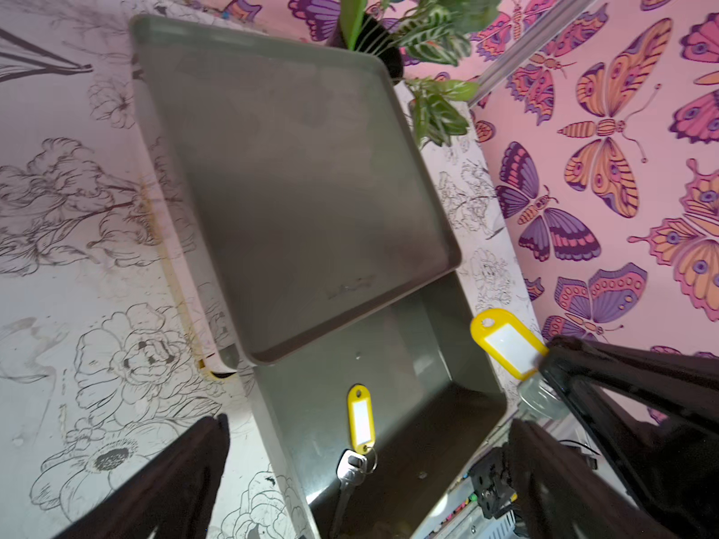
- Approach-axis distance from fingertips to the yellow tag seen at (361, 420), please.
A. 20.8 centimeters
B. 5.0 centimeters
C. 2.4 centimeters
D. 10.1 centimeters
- D
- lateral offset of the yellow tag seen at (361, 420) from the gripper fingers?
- 0.7 centimeters to the left
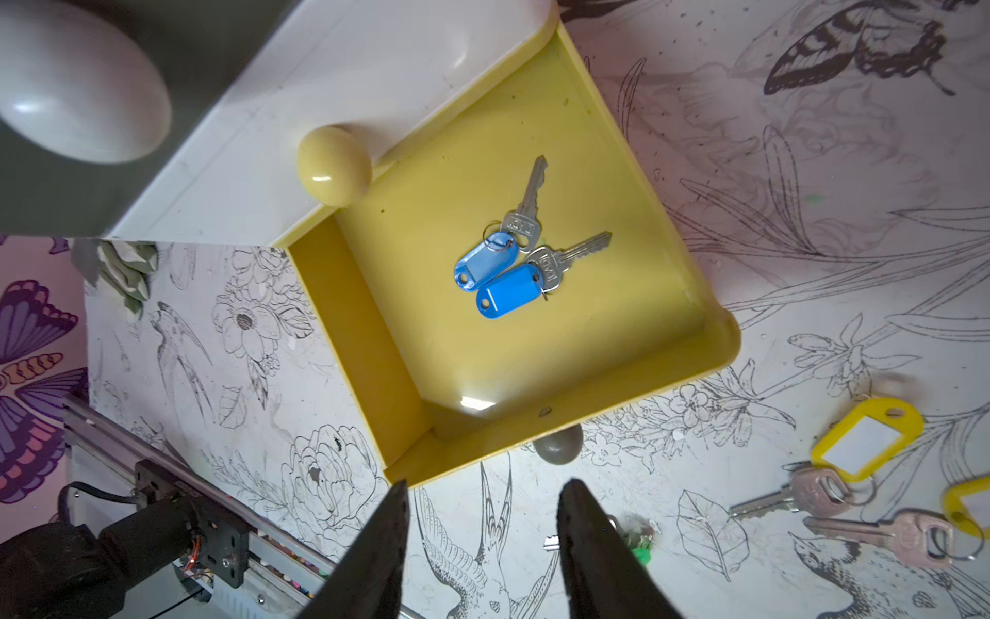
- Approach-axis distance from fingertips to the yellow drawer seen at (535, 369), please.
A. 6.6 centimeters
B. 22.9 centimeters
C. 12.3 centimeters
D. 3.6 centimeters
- C
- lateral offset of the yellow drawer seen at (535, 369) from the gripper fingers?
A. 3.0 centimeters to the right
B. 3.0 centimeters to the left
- A
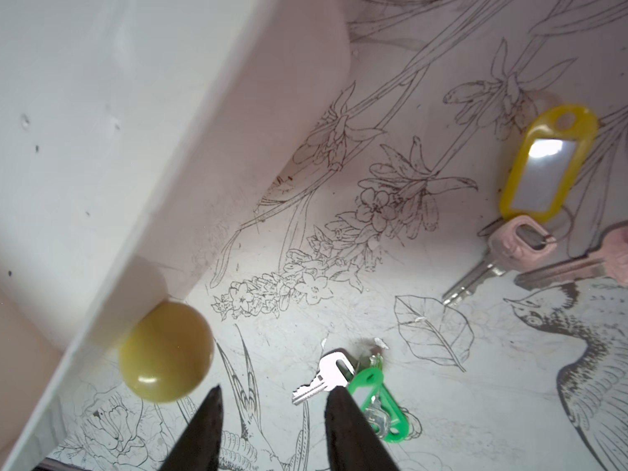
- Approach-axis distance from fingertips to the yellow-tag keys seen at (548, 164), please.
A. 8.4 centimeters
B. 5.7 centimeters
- B
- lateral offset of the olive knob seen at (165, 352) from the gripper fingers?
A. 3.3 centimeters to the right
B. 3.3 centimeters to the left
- B
